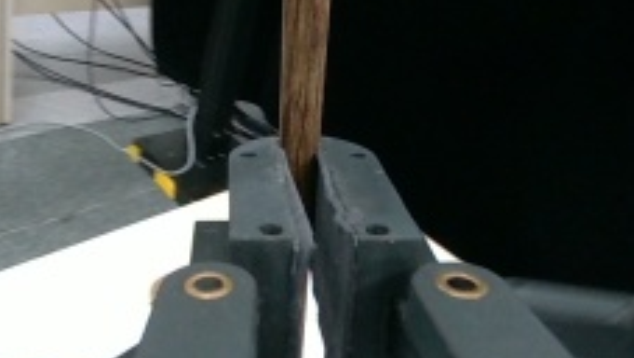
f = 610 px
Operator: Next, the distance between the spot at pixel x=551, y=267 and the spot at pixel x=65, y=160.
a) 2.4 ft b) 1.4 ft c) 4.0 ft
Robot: c
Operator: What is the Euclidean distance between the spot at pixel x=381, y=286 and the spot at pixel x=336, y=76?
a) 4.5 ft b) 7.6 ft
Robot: a
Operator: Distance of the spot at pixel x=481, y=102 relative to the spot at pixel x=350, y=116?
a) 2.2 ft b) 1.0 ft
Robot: b
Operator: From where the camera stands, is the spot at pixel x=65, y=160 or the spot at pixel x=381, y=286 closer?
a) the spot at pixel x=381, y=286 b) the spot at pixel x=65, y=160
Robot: a
